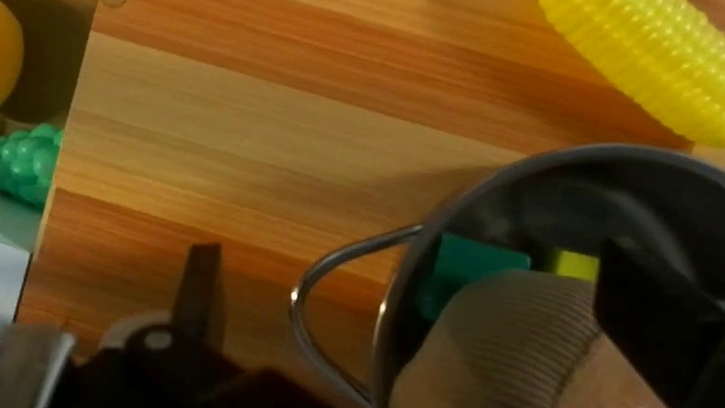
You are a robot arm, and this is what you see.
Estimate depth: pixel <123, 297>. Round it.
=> Somewhere near 27 centimeters.
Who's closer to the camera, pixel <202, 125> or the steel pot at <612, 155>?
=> Pretty sure it's the steel pot at <612, 155>.
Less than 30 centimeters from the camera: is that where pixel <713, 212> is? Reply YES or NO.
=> YES
